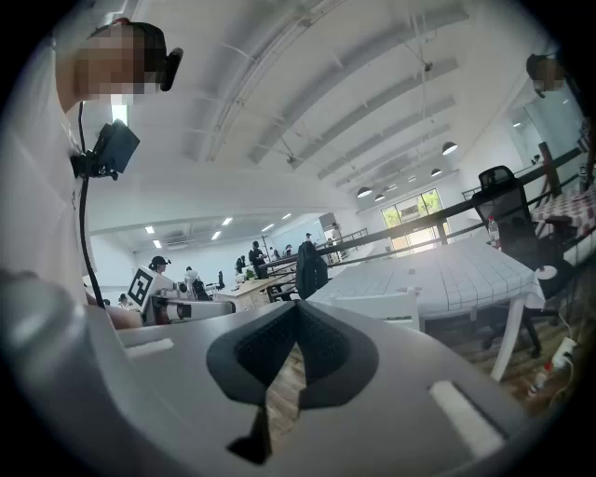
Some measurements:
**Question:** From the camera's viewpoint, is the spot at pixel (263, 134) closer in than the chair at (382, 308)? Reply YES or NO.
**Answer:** NO.

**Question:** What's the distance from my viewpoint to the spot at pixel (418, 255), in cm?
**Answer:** Around 91.5 cm.

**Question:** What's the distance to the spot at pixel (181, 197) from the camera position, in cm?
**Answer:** Around 205.3 cm.

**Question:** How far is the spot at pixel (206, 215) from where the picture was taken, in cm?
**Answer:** Around 231.0 cm.

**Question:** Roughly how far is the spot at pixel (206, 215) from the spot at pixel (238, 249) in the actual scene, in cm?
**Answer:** Around 328.7 cm.

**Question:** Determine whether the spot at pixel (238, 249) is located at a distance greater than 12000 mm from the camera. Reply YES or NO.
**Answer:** NO.

